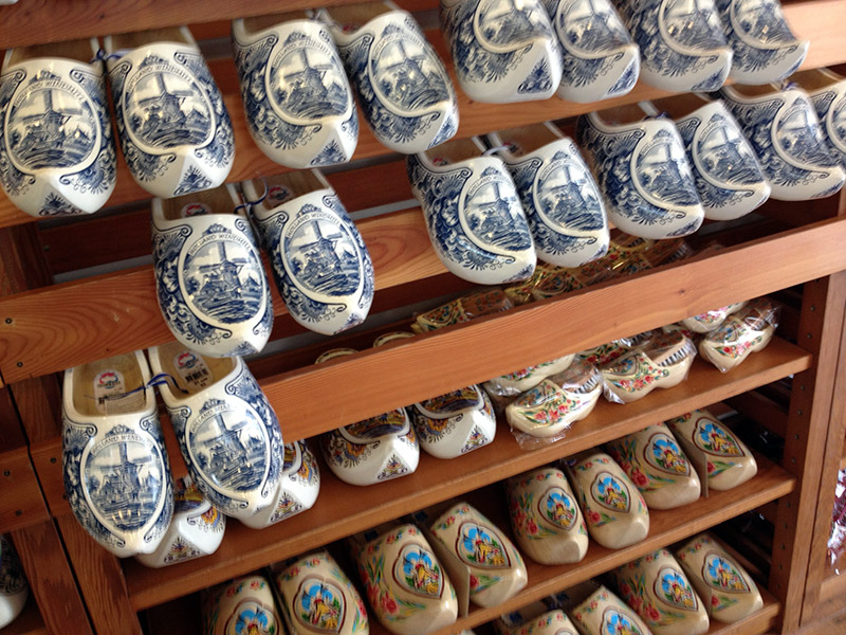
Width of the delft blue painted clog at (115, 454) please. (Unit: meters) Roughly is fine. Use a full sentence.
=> The real-world width of the delft blue painted clog at (115, 454) is close to 0.1 m.
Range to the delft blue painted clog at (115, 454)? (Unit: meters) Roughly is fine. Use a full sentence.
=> The delft blue painted clog at (115, 454) has a depth from the camera of 1.3 m.
